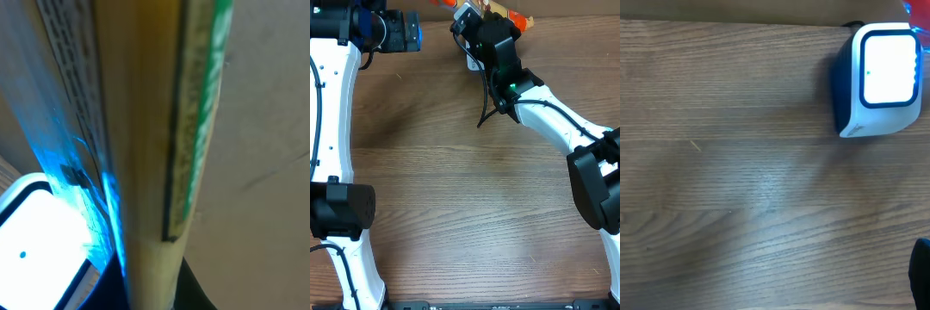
From where the picture was taken, the lit scanner at x=887, y=72 is about 31.8 cm away.
Getting the TCP in line with the lit scanner at x=887, y=72 takes 14.8 cm to the right and 1.8 cm up.
